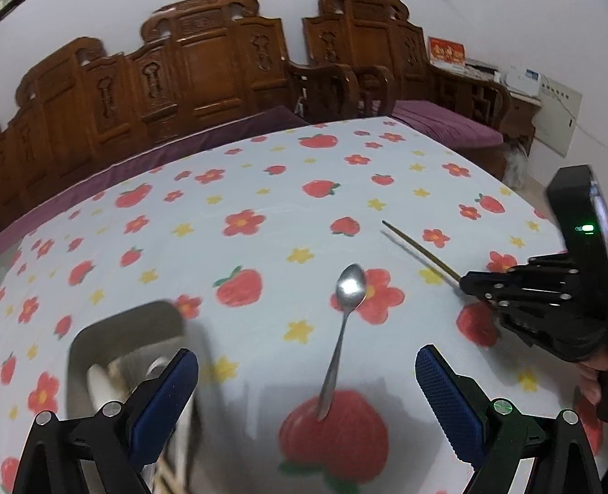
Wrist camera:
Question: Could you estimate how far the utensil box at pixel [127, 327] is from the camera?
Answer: 19.8 centimetres

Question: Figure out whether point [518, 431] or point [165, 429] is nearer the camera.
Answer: point [518, 431]

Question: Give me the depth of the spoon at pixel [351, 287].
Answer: 24.5 centimetres

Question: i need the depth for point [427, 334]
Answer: 22.0 centimetres

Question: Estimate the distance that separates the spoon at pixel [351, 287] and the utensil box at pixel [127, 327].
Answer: 20.4 centimetres

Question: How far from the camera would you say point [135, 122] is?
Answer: 95.3 centimetres

